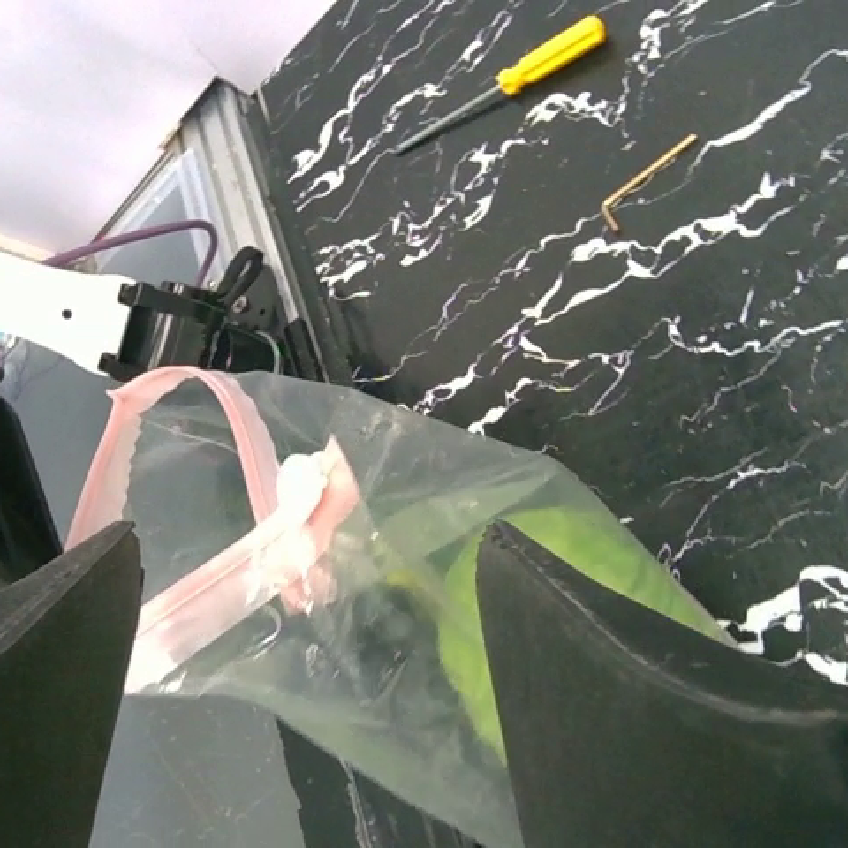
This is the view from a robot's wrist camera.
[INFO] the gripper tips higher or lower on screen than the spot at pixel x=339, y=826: higher
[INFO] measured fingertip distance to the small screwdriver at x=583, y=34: 43.4 cm
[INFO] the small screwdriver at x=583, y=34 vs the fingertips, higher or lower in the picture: higher
